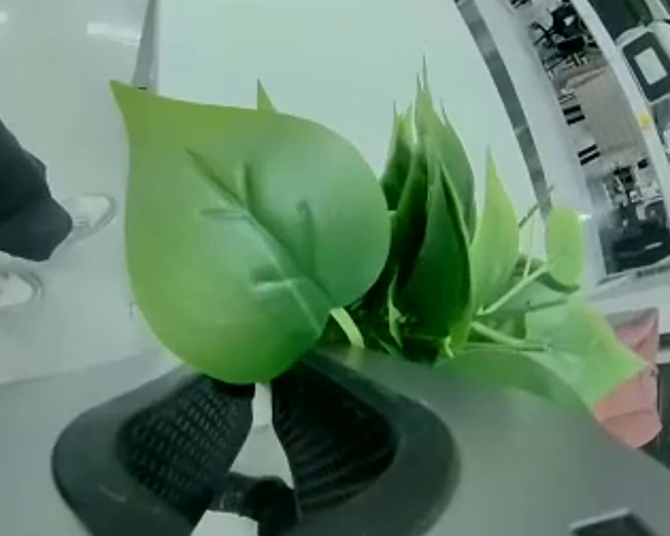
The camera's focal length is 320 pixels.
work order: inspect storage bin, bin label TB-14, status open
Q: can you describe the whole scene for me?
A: black gripper fingers with textured inner pads are right by a broad green leaf, with more pointed green leaves beside it. someone in dark pants and light shoes is standing off to the left on a pale floor. at the upper right there's a cluttered indoor area, and something pinkish-red sits at the right edge.
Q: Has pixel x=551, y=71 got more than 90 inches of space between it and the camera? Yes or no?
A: yes
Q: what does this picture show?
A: a close-up of green, leafy plant foliage just past a pair of black gripper fingers, in a bright indoor space.
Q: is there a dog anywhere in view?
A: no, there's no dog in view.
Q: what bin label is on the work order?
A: the bin label is TB-14.
